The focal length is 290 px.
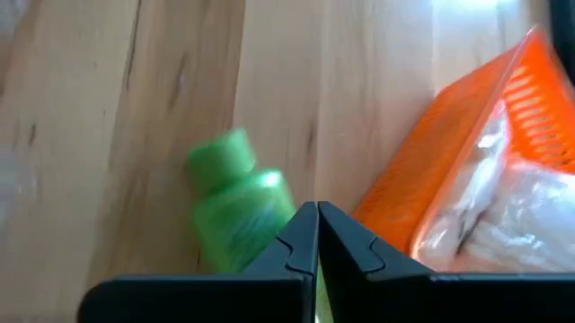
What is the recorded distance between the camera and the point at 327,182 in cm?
14.6

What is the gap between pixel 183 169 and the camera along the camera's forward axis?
115mm

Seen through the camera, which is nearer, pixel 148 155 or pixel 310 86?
pixel 148 155

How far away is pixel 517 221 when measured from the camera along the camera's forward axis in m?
0.146

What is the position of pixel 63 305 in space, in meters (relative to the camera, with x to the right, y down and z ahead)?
(-0.074, 0.046, 0.092)

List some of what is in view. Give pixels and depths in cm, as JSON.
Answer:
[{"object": "green mini bottle", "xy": [238, 211], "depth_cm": 10.4}, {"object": "white crinkly packet", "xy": [512, 215], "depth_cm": 14.9}, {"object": "orange bin", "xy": [467, 170], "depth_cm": 12.0}]

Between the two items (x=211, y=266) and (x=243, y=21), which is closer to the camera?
(x=211, y=266)

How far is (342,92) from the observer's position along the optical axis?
15.9 cm

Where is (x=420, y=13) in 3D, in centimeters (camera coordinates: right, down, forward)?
(9.0, -10.3, 20.2)

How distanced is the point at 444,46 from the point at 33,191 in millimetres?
246

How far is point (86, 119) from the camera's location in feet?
0.332

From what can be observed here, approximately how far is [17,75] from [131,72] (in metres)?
0.033

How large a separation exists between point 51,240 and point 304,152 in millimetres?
101

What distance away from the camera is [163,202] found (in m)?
0.110

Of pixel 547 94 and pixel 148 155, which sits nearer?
pixel 148 155

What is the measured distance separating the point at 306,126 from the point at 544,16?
0.333 meters

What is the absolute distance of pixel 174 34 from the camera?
12.0cm

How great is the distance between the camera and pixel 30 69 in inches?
3.76
